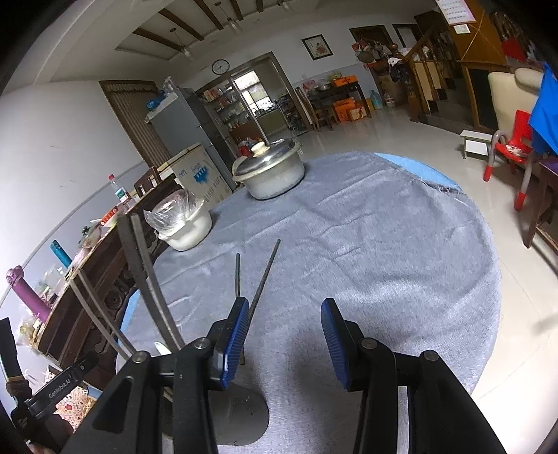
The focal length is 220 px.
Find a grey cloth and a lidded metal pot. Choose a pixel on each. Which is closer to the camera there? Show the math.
Grey cloth: at (384, 262), depth ≈ 25.9 cm
Lidded metal pot: at (269, 175), depth ≈ 51.9 cm
Comparison: 25.9 < 51.9
Closer: grey cloth
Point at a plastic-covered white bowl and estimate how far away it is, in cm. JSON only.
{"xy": [188, 225], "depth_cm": 53.8}
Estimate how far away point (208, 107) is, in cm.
328.6
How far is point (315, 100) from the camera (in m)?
3.332
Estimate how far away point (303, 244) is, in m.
0.365
